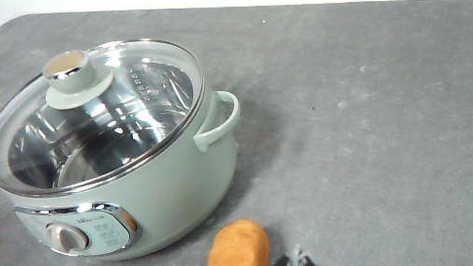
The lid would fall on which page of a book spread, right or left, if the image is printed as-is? left
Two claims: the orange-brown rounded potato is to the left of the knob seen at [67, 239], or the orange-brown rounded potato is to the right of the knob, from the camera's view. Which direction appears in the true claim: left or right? right
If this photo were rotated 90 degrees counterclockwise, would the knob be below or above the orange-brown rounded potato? below
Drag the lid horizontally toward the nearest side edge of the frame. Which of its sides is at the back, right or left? right
